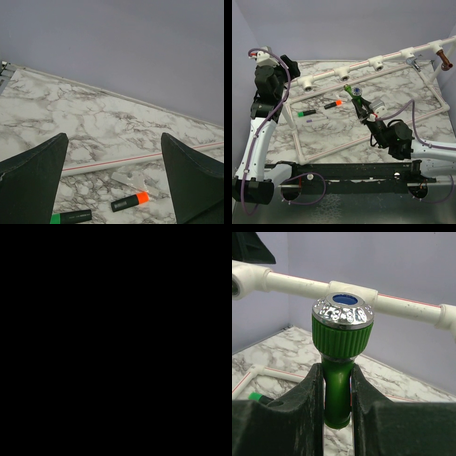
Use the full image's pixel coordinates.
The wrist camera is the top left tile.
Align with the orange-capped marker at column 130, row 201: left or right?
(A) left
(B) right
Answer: B
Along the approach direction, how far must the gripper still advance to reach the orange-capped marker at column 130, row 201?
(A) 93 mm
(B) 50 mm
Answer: B
